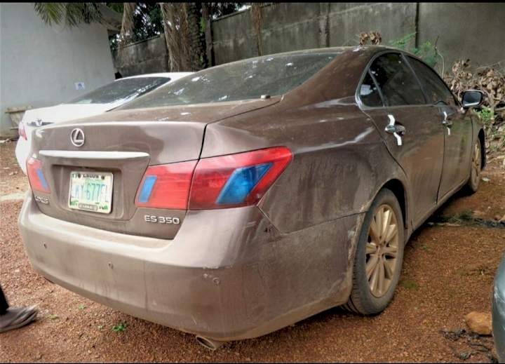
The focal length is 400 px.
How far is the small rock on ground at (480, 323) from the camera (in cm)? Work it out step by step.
Endpoints: (465, 322), (491, 322)
True size ≈ 13.4 cm
Size in pixels = 491 − 465 = 26 px
Depth = focal length × true size ÷ size in pixels = 400 × 13.4 ÷ 26 = 206.2 cm
